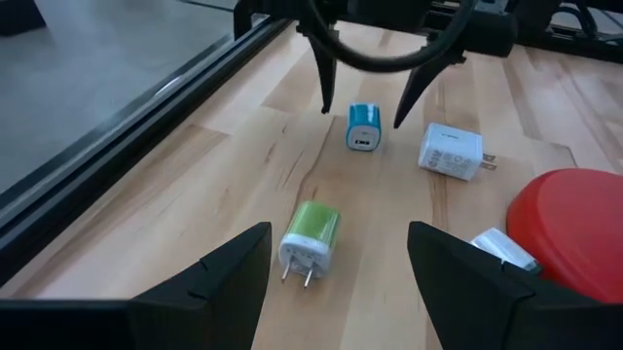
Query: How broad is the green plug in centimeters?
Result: About 2.8 centimeters.
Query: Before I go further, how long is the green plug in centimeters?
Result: About 4.3 centimeters.
